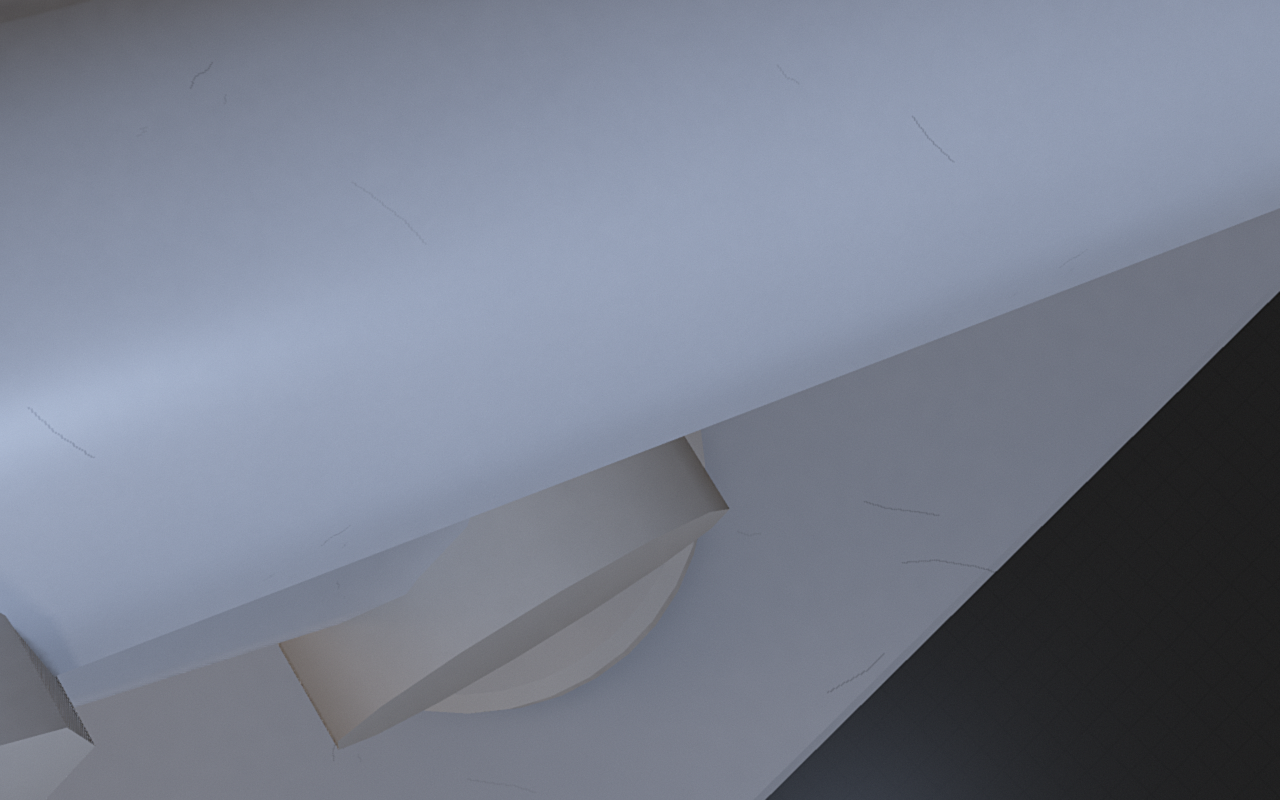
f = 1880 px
* **distance camera to the surface at 486,586:** 11.6 in
* **more distant: the surface at 124,459 or the surface at 973,62:** the surface at 973,62
* **the surface at 500,656 depth from viewpoint:** 13.6 in
* **depth at the surface at 792,343:** 7.3 in
* **Euclidean distance the surface at 973,62 to the surface at 904,535:** 10.6 in
* **lens-to-surface at 695,214 distance:** 6.8 in
